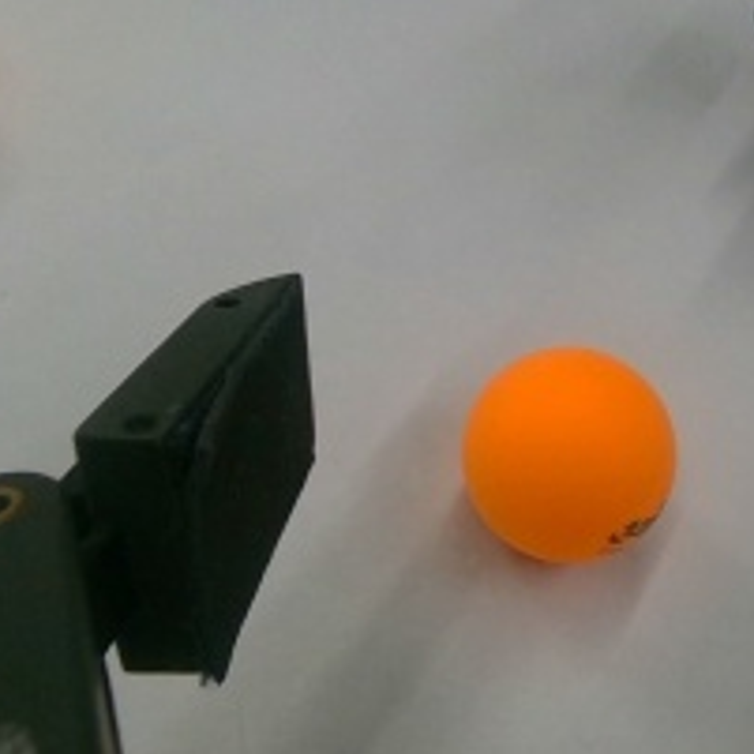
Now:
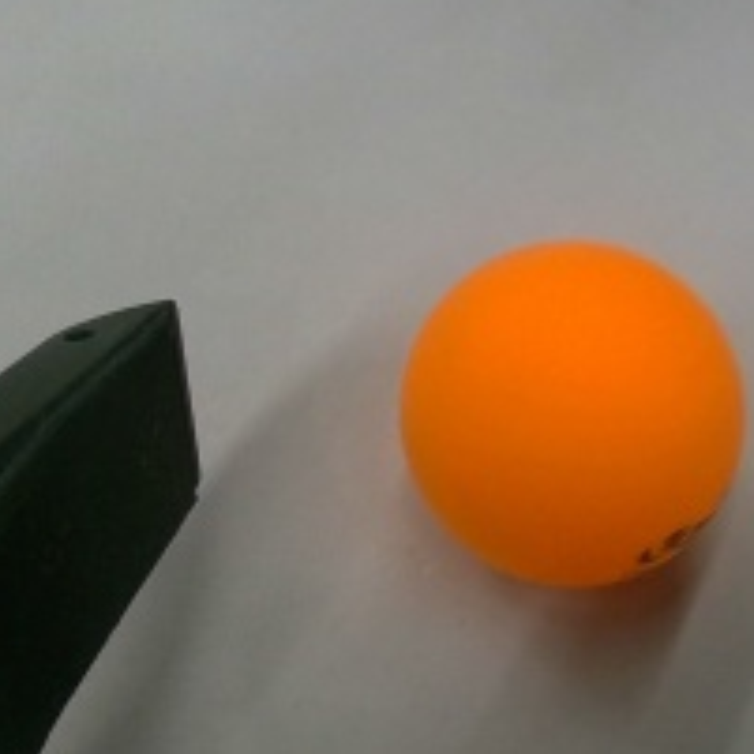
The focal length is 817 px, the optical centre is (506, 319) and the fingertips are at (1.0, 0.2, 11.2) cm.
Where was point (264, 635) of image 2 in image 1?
[368, 599]
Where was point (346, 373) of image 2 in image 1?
[418, 429]
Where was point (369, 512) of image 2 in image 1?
[433, 521]
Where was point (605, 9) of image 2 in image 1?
[585, 171]
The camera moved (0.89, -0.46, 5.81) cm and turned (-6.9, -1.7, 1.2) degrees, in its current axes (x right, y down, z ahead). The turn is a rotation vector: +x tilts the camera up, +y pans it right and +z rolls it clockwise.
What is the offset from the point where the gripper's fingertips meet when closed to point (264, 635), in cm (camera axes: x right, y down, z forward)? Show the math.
Match in image 1: (368, 599)
Lens distortion: small
With the camera's turn undone = (368, 599) rotated by (6.9, 1.7, -1.2) degrees = (402, 494)
Parallax in y = 494 − 635 = -141 px
Pixels from centre = 494 − 319 = 175 px
Depth = (focal length × move down − pixels from centre × move ahead) ÷ parallax = (817 × (-0.46) − 175 × 5.81) ÷ (-141) = (-375.82 − 1016.75) ÷ (-141) = -1392.57 ÷ (-141) = 9.9 cm
Right of the camera = (x − centre x) × depth ÷ focal length = (264 − 506) × 9.9 ÷ 817 = -2.9 cm
Down from the camera = (y − centre y) × depth ÷ focal length = (635 − 319) × 9.9 ÷ 817 = 3.8 cm
From the fingertips = (right, down, depth) − fingertips = (-2.9, 3.8, 9.9) − (1.0, 0.2, 11.2) = (-3.9, 3.6, -1.3) cm
Between the fingers? no
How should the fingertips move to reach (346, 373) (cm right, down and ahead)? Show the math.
Match in image 1: (418, 429)
Lens distortion: small
With the camera's turn undone = (418, 429) rotated by (6.9, 1.7, -1.2) degrees = (444, 331)
Parallax in x = 444 − 346 = 98 px
Pixels from centre = 444 − 506 = -62 px
Depth = (focal length × move right − pixels from centre × move ahead) ÷ parallax = (817 × 0.89 − (-62) × 5.81) ÷ 98 = (727.13 − (-360.22)) ÷ 98 = 1087.35 ÷ 98 = 11.1 cm
Right of the camera = (x − centre x) × depth ÷ focal length = (346 − 506) × 11.1 ÷ 817 = -2.2 cm
Down from the camera = (y − centre y) × depth ÷ focal length = (373 − 319) × 11.1 ÷ 817 = 0.7 cm
From the fingertips = (right, down, depth) − fingertips = (-2.2, 0.7, 11.1) − (1.0, 0.2, 11.2) = (-3.2, 0.5, -0.1) cm
Between the fingers? maybe
